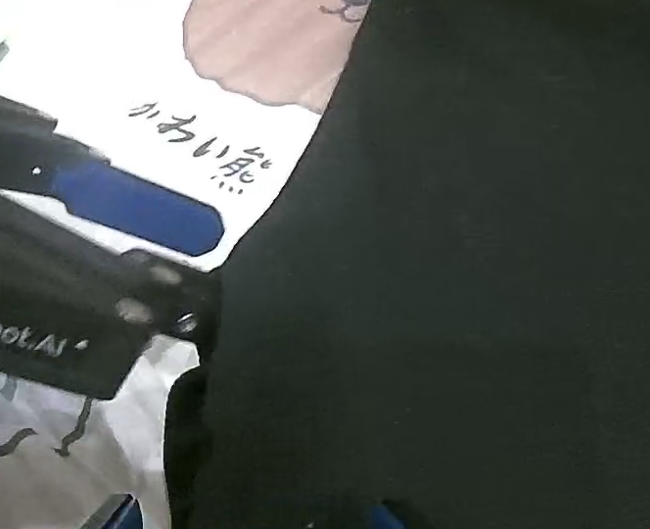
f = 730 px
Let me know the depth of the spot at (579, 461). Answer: That's 18.5 cm.
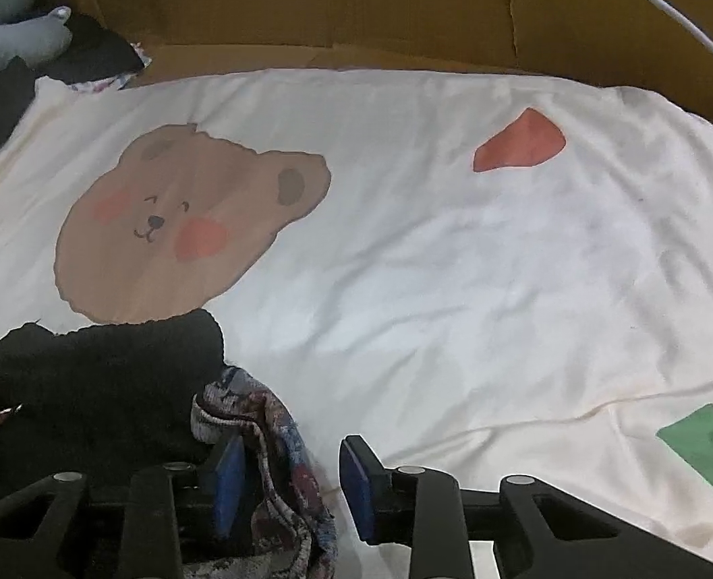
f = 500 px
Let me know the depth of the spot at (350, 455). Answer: That's 12.0 cm.
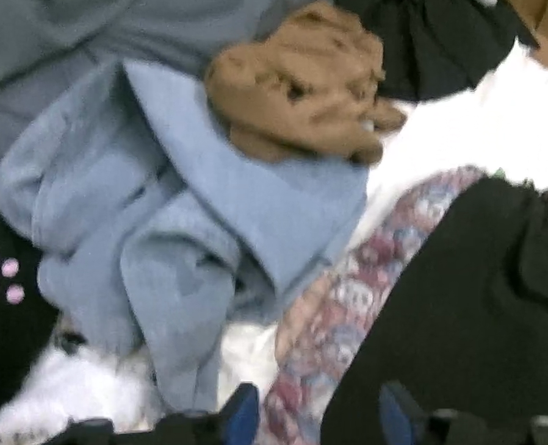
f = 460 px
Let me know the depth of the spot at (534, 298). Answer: That's 36.5 cm.
